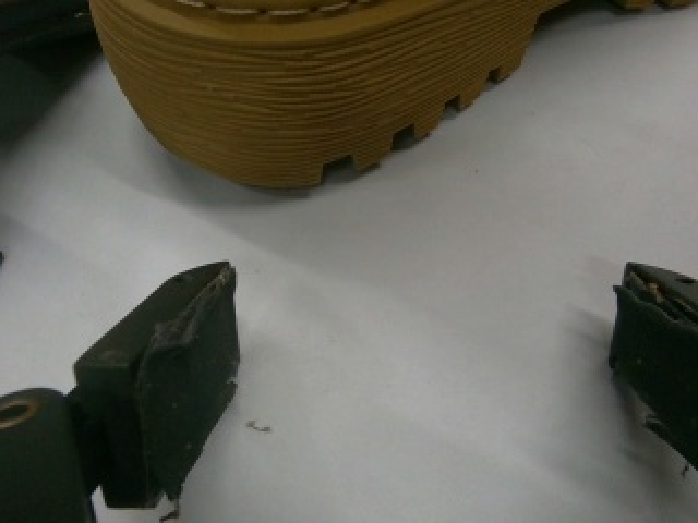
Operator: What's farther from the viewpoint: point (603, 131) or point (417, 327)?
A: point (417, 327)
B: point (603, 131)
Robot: B: point (603, 131)
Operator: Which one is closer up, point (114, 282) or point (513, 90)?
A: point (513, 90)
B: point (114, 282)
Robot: B: point (114, 282)
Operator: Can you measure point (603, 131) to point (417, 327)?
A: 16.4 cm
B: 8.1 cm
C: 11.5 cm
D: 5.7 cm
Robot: B: 8.1 cm
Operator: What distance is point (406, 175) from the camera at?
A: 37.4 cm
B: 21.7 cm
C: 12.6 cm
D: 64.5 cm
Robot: C: 12.6 cm
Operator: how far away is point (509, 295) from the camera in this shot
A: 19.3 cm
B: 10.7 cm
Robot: B: 10.7 cm
